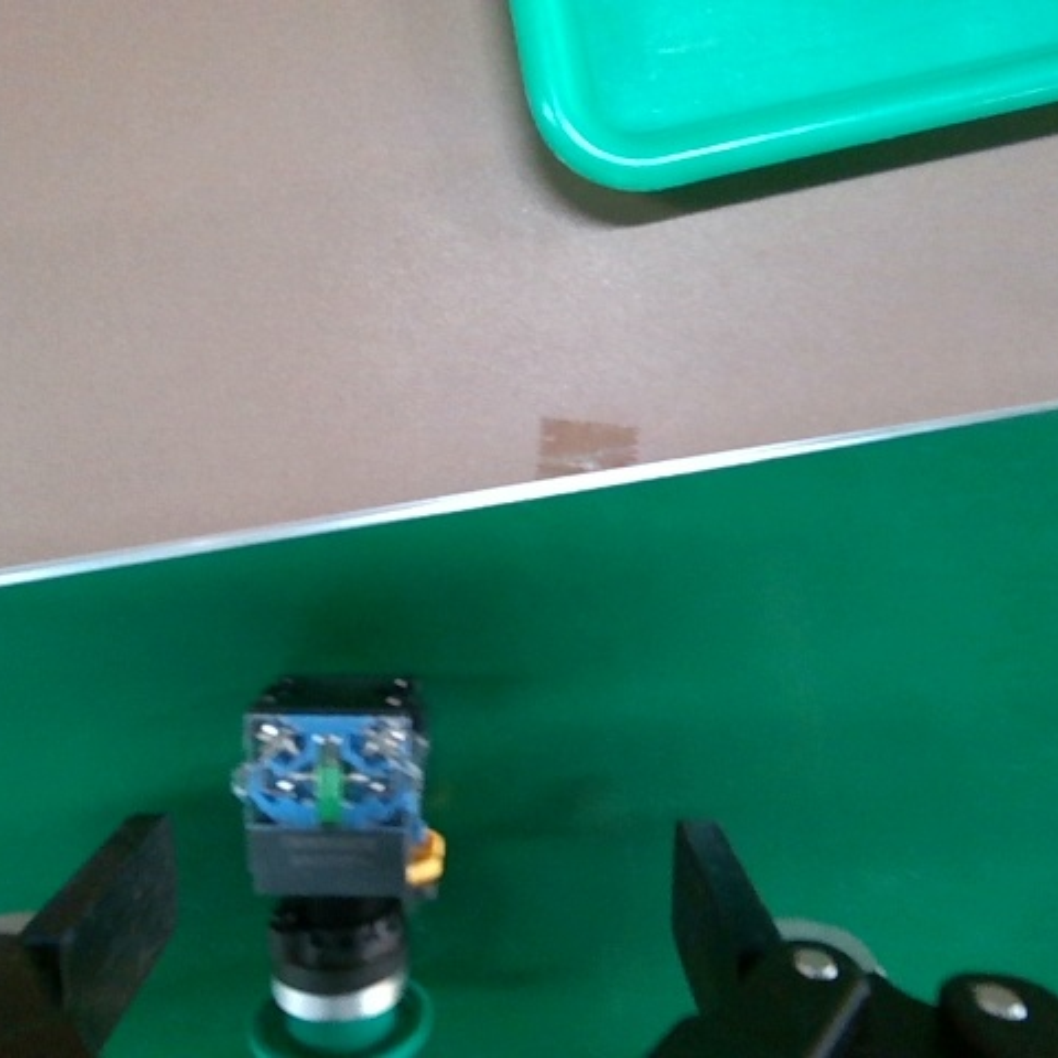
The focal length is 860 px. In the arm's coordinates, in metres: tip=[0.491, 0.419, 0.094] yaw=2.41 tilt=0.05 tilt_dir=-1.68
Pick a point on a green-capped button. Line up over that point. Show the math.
Green-capped button: pixel (333, 827)
Where the gripper would land: (432, 838)
Error right in the image ≈ -0.018 m
Error up in the image ≈ 0.005 m
Image right, in the arm's axes = (cos(yaw), sin(yaw)) = (cos(2.41), sin(2.41)) = (-0.744, 0.668)
Image up, in the arm's axes = (-sin(yaw), cos(yaw)) = (-0.668, -0.744)
Move = error right * image right + error up * image up = -0.018 * (-0.744, 0.668) + 0.005 * (-0.668, -0.744) = (0.010, -0.016) m
Target = tip + move = (0.491, 0.419) + (0.010, -0.016) = (0.501, 0.403) m
Length of the move = sqrt(0.010^2 + (-0.016)^2) = 0.019 m
Lined up already (within 0.02 m)? 0.019 < 0.02, so yes
